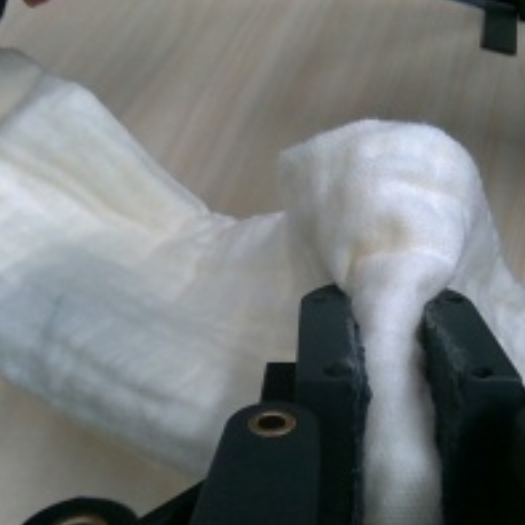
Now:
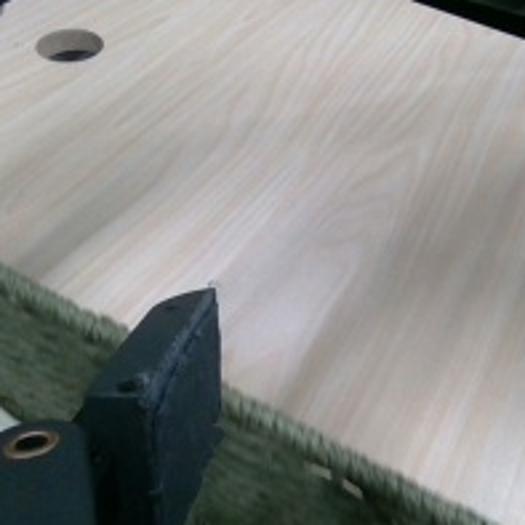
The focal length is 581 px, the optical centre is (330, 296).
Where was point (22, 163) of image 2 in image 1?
out of view
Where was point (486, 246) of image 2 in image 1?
hidden
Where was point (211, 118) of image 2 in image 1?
out of view
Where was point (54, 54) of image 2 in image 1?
out of view
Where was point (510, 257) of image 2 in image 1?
hidden
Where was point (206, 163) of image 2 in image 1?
out of view
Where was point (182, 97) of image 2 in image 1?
out of view
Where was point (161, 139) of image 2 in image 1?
out of view
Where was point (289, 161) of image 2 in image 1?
out of view
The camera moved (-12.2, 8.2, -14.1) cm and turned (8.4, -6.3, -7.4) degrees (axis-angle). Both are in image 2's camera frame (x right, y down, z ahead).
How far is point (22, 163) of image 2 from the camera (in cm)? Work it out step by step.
In image 1: out of view, so can't triangulate
Depth ~ 36.4 cm
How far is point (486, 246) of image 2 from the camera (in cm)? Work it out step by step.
In image 1: hidden, so can't triangulate
Depth ~ 36.6 cm
